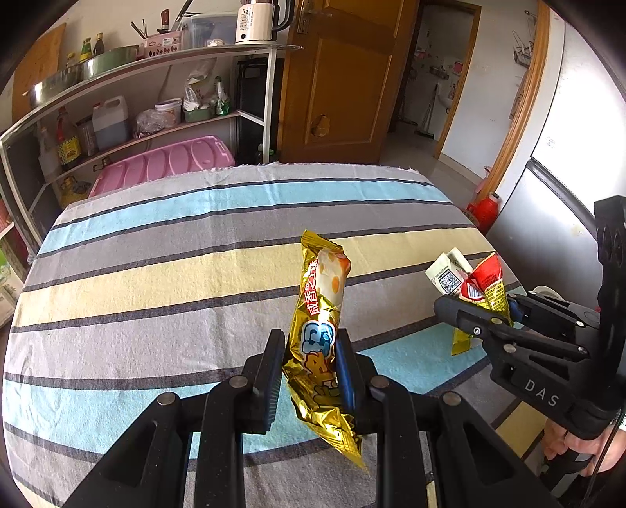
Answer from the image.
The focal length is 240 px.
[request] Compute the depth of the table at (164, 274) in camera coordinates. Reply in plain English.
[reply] Estimated at 16 centimeters.
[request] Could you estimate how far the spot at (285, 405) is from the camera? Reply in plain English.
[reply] Roughly 12 centimeters.
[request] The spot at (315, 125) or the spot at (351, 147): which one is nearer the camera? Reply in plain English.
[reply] That would be the spot at (315, 125).
